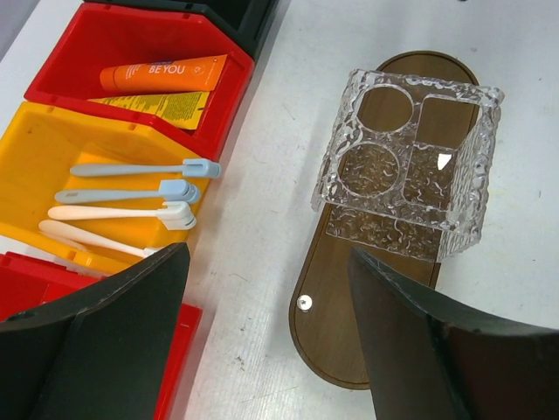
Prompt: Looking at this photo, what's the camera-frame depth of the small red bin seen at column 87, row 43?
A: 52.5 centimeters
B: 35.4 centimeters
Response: B

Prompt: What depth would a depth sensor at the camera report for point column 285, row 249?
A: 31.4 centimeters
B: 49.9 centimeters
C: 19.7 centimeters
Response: A

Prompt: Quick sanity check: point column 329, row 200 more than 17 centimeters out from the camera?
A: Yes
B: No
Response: A

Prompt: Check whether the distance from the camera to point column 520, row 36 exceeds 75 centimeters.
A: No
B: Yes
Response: A

